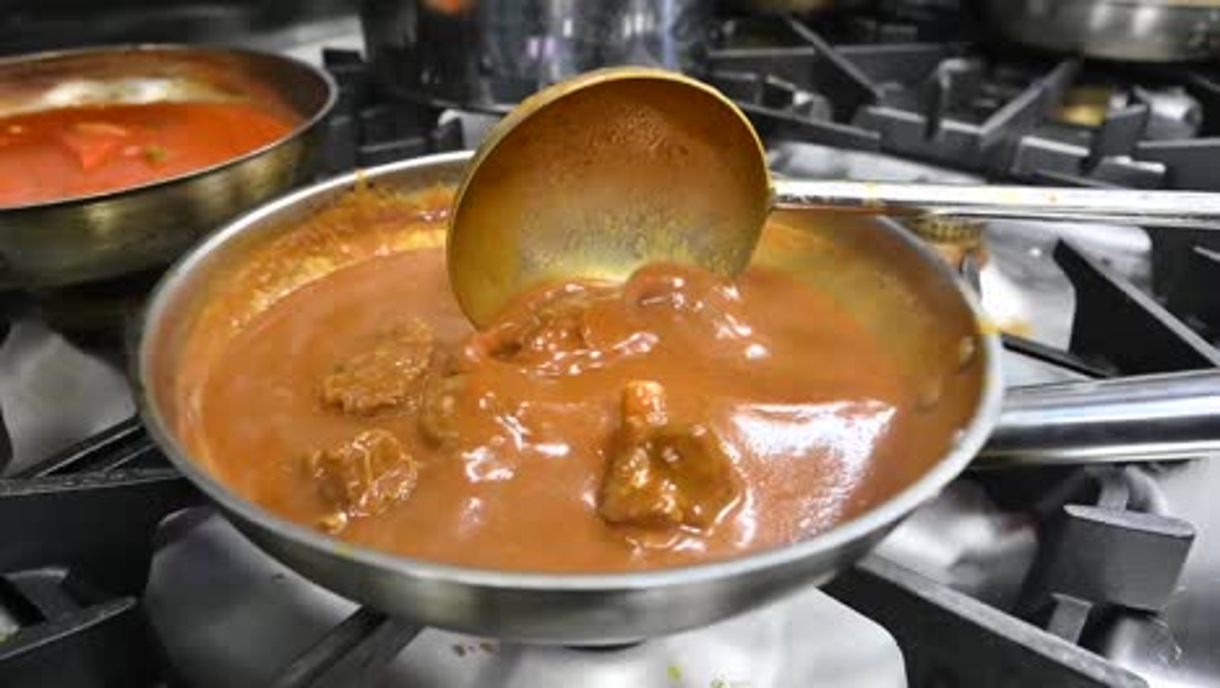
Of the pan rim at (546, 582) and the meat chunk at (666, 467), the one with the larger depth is the meat chunk.
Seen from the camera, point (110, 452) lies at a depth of 51.5 cm.
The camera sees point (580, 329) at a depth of 50.9 cm.
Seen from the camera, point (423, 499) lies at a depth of 45.3 cm.
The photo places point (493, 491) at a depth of 45.2 cm.
